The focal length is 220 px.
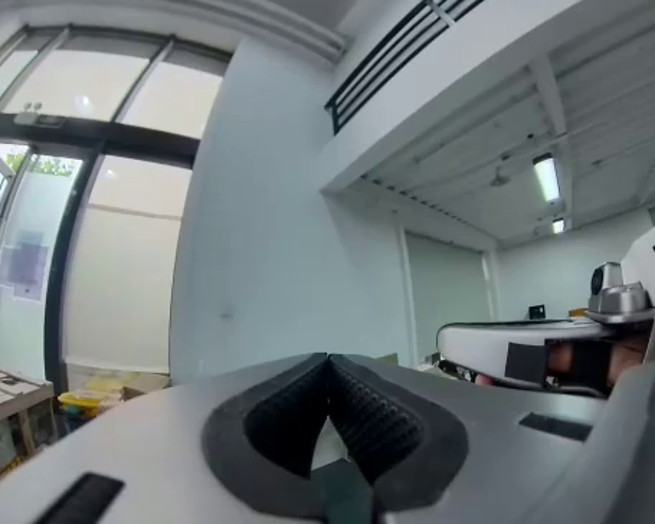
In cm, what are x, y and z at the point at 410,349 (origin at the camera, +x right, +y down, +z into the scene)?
(93.8, 99.2, 229.5)

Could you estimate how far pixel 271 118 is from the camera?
1865 millimetres

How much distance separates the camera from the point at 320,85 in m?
2.40

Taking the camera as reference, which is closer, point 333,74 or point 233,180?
point 233,180

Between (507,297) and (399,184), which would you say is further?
(507,297)

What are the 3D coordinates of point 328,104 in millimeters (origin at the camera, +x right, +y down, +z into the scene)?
(22, -1945, 2295)

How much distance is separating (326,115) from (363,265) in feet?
6.12

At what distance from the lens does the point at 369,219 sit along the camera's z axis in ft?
7.65

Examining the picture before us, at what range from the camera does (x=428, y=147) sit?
1772mm

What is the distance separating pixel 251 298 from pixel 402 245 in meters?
1.85

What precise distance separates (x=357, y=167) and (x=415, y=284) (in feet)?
5.91

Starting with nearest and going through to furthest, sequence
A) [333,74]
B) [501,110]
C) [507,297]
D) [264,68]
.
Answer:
1. [501,110]
2. [264,68]
3. [333,74]
4. [507,297]

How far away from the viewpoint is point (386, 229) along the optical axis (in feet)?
8.13

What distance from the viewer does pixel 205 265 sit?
135.0cm

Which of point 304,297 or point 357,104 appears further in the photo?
point 357,104

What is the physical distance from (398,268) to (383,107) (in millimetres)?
1683

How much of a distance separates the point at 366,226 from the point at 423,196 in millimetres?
1079

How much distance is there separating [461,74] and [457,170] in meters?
1.38

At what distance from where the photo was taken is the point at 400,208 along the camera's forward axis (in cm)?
260.1

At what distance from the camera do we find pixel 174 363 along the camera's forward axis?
1.12 m

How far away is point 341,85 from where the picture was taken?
6.909 feet

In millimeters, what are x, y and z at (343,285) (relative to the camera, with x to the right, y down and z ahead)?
(144, 217, 1960)

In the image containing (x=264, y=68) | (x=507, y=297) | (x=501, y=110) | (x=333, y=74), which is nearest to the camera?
(x=501, y=110)
